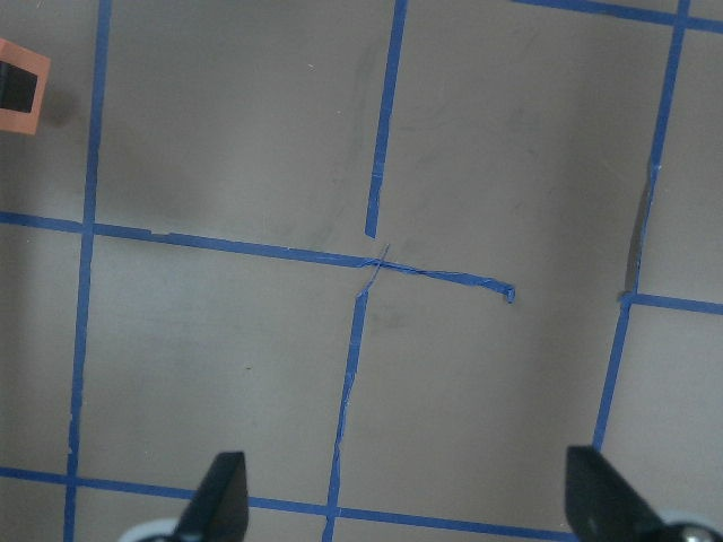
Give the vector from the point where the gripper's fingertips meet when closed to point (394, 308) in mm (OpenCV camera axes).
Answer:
(16, -25, 310)

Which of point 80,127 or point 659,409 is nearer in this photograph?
point 80,127

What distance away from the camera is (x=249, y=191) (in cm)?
45.4

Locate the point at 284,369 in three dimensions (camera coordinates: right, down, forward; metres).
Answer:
(-0.072, 0.088, 0.477)

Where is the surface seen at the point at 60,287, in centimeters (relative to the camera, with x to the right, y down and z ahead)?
(-26.8, 1.3, 46.4)

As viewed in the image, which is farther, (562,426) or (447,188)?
(562,426)

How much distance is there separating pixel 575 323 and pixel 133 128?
423 millimetres

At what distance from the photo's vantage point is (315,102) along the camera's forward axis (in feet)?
1.46

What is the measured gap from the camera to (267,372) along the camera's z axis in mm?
478

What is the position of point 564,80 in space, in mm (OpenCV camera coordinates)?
(170, -163, 444)

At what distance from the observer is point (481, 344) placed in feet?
1.56

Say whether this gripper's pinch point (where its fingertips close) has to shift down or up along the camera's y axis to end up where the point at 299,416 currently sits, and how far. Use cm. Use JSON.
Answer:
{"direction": "down", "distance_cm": 7.4}

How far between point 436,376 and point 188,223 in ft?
0.85

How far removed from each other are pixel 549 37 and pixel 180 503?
53.2cm

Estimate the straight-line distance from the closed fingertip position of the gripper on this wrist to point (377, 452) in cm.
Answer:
34.7

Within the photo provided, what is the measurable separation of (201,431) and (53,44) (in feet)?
1.18

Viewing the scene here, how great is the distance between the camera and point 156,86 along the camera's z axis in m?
0.44

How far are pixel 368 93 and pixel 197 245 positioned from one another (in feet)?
0.65

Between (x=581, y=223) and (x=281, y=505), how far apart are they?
1.242 feet

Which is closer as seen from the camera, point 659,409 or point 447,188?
point 447,188

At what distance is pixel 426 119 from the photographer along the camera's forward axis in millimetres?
447

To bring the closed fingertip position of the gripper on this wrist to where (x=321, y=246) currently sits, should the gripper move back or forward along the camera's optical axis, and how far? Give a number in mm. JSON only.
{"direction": "forward", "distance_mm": 301}

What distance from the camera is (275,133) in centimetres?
44.8

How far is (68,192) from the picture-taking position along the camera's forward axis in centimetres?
45.2

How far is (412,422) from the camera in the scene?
486 millimetres
